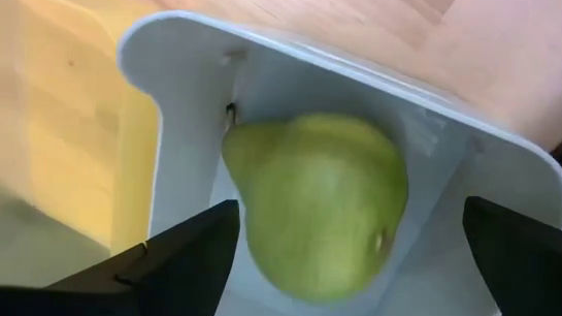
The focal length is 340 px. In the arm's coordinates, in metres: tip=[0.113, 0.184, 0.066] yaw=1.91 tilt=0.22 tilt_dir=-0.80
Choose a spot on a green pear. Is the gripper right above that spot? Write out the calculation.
Green pear: at (315, 209)
Going straight down, the gripper lands at: (367, 183)
Offset right in the picture ≈ -0.018 m
Offset up in the picture ≈ -0.007 m
Picture right, in the arm's axes = (cos(yaw), sin(yaw)) = (cos(1.91), sin(1.91)) = (-0.333, 0.943)
Picture up, in the arm's axes = (-sin(yaw), cos(yaw)) = (-0.943, -0.333)
Move = offset right · picture right + offset up · picture up = -0.018 · (-0.333, 0.943) + (-0.007) · (-0.943, -0.333) = (0.013, -0.015) m
Target = tip + move = (0.113, 0.184) + (0.013, -0.015) = (0.126, 0.169) m
Length of the move = √(0.013² + (-0.015)²) = 0.01985 m
Lined up (within 0.02 m)? 0.01985 < 0.02, so yes
